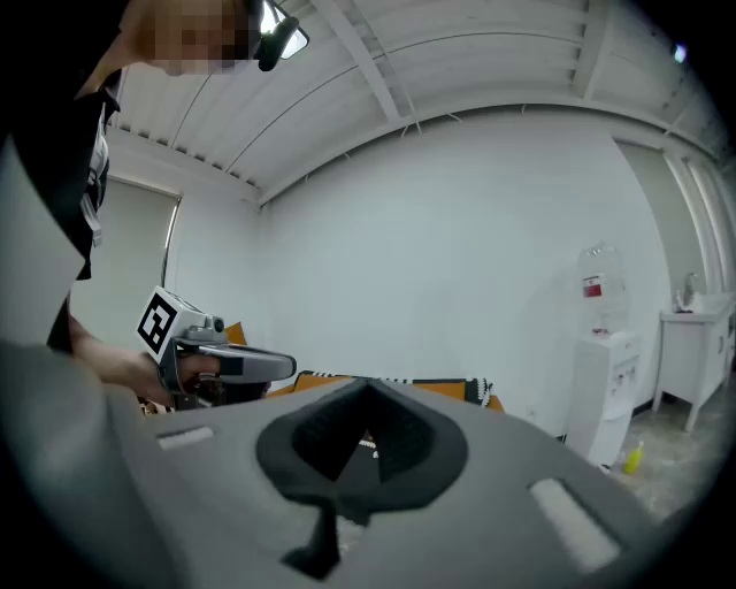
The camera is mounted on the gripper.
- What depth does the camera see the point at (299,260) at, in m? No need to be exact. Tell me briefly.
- About 1.7 m from the camera.
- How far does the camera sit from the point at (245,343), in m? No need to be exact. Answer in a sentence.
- The point at (245,343) sits about 1.5 m away.
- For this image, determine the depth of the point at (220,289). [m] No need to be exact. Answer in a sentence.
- The camera is 1.5 m from the point at (220,289).
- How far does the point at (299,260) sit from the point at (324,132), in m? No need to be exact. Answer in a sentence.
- That's roughly 1.4 m.
